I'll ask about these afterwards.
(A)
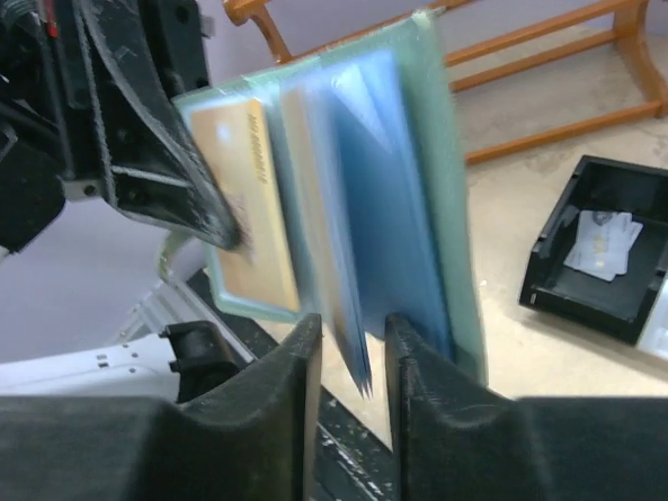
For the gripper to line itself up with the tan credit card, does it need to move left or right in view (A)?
left
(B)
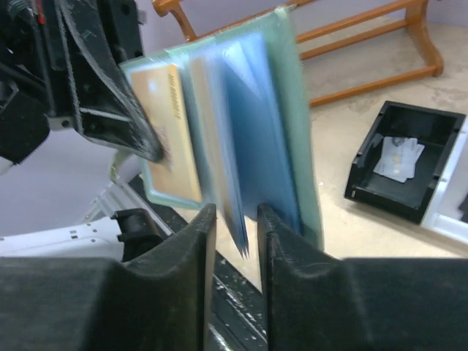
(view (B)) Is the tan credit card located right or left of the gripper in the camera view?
left
